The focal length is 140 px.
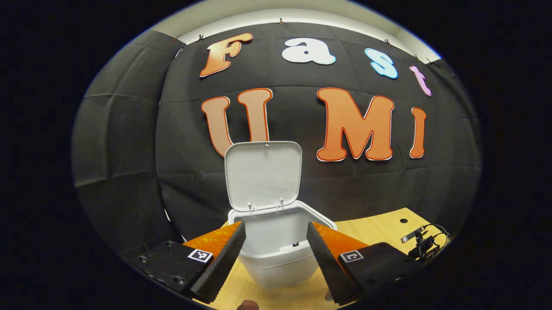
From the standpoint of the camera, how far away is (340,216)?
627 mm

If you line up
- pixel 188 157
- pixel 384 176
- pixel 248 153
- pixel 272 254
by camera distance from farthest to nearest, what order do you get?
pixel 188 157
pixel 384 176
pixel 248 153
pixel 272 254

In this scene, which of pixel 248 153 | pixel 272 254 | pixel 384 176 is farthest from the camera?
pixel 384 176

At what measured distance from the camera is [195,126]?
612mm

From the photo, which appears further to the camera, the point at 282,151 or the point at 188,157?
the point at 188,157

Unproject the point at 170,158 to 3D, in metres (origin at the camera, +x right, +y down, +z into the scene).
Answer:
(-0.559, 0.008, 0.581)

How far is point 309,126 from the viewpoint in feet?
1.710

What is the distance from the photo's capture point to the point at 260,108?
48.1cm

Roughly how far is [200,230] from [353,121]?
106.8cm

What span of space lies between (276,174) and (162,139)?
651 millimetres

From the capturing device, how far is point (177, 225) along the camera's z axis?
1.961 feet

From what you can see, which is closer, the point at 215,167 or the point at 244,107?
the point at 244,107

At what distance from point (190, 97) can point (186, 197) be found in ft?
2.072

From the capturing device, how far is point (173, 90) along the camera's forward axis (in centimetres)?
53.4

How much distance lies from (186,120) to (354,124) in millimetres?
796

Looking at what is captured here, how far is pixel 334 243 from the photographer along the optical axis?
8.4cm

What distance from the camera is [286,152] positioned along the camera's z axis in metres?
0.391

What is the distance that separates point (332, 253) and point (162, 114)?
2.891ft

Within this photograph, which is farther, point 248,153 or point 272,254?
point 248,153

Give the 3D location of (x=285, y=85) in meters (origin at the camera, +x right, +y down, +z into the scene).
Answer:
(0.041, -0.342, 0.505)

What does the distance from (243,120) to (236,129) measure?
0.055 m

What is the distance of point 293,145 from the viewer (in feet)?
1.287

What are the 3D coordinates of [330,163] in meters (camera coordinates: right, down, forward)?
(0.234, 0.031, 0.551)
